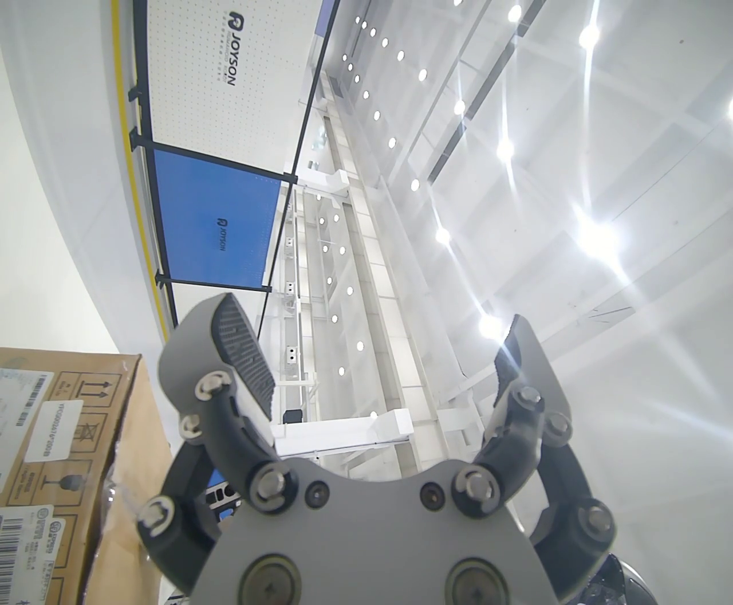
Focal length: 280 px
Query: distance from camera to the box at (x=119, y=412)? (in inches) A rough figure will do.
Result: 8 inches
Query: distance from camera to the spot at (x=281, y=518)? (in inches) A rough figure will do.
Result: 2 inches
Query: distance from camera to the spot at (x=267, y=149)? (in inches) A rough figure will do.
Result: 83 inches
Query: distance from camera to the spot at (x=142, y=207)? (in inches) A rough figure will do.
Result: 85 inches
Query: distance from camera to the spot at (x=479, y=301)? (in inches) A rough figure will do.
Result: 180 inches
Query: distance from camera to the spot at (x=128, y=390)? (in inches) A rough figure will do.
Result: 9 inches
